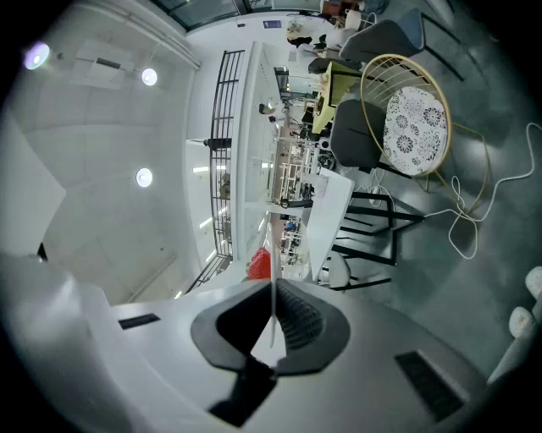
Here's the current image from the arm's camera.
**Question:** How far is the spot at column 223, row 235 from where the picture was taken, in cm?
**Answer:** 481.3cm

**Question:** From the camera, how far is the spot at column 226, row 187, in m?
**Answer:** 4.111m

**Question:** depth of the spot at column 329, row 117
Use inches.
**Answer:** 48.7in

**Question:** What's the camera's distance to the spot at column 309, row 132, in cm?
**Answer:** 301.7cm

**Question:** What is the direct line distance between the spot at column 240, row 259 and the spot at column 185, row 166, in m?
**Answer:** 4.093m

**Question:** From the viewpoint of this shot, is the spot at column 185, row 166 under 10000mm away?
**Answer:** yes

